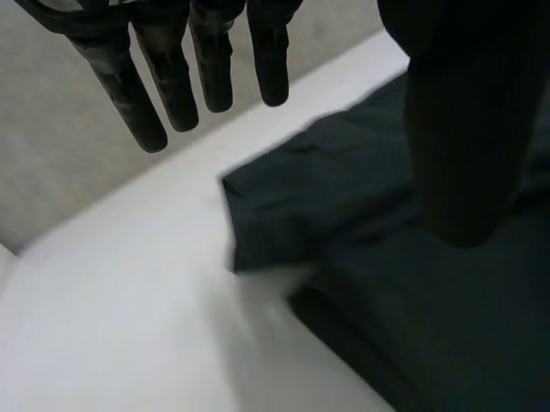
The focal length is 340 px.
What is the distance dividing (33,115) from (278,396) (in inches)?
24.76

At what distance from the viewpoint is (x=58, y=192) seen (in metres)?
0.646

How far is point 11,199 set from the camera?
0.619 m

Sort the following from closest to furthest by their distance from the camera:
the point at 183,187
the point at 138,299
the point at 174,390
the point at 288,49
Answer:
the point at 174,390, the point at 138,299, the point at 183,187, the point at 288,49

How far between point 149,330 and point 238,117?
0.514m

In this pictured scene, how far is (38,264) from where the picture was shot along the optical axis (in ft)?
1.857

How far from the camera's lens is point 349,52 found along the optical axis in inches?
29.79

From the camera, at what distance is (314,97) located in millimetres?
613

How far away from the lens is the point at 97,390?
0.293m

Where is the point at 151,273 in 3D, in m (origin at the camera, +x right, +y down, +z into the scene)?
(-0.145, 0.075, 0.393)

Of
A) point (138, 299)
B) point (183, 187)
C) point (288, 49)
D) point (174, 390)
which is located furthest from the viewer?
point (288, 49)

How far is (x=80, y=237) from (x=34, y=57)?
0.310 m

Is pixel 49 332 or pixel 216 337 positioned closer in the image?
pixel 216 337

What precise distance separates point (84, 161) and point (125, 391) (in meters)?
0.501

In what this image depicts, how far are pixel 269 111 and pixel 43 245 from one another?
0.498m

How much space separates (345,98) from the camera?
1.797ft

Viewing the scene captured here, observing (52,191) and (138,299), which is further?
(52,191)

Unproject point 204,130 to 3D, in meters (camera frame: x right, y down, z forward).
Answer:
(-0.150, -0.166, 0.714)

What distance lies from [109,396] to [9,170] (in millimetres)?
517

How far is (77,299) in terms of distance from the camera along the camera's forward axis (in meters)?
0.424

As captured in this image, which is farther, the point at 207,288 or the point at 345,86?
the point at 345,86

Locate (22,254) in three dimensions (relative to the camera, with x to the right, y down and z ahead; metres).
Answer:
(-0.480, 0.087, 0.634)

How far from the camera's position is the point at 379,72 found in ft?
1.915
